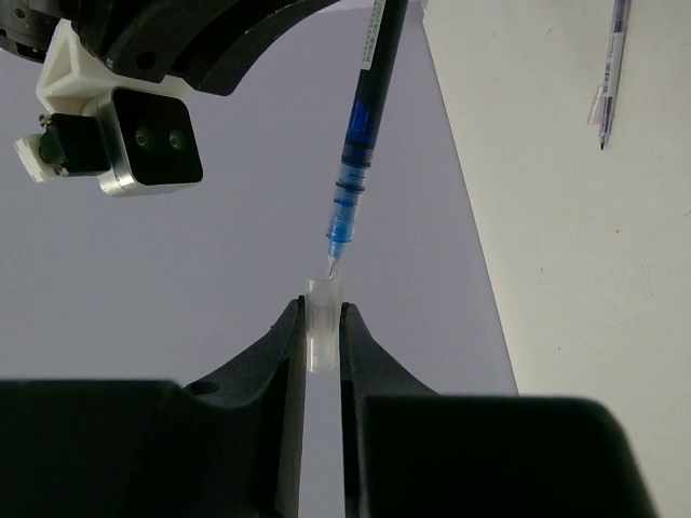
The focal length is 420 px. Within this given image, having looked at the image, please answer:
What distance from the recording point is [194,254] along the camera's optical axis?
2.175ft

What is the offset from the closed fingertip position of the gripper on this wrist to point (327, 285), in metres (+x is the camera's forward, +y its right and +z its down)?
(-0.010, 0.001, -0.010)

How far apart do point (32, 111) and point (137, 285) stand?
1.149ft

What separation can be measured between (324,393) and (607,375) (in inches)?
14.40

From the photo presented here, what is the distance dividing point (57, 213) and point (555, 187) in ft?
2.35

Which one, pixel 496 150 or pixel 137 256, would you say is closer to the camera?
pixel 496 150

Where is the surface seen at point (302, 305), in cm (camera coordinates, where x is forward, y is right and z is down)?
(13.6, -1.3, 1.4)

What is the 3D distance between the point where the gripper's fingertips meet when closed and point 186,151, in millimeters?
108

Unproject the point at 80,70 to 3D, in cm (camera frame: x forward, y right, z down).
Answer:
(15.5, -9.8, -7.1)

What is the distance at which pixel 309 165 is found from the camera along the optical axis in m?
0.71

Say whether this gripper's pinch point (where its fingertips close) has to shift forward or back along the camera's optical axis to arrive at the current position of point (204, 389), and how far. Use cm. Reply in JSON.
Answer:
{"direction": "back", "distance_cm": 7.6}

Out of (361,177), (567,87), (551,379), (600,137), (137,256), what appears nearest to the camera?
(361,177)

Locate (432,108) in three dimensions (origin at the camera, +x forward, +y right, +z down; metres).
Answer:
(0.741, 0.156, -0.270)

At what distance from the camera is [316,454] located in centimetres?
60.5

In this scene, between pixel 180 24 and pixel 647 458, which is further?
pixel 647 458

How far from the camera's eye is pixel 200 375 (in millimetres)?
622

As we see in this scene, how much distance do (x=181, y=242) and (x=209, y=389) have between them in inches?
25.13

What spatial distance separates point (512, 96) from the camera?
51.6 cm

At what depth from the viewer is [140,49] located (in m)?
0.13

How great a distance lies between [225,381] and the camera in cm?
7.9

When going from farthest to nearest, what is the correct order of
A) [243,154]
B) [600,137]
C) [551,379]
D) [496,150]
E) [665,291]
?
[243,154]
[496,150]
[551,379]
[600,137]
[665,291]

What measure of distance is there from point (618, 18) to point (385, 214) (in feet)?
1.33

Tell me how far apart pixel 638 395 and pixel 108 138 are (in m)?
0.46

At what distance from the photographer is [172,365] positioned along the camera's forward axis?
623mm

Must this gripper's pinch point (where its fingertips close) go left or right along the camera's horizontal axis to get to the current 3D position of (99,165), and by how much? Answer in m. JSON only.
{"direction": "left", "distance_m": 0.093}

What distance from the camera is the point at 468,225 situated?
2.275 ft

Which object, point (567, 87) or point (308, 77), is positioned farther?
point (308, 77)
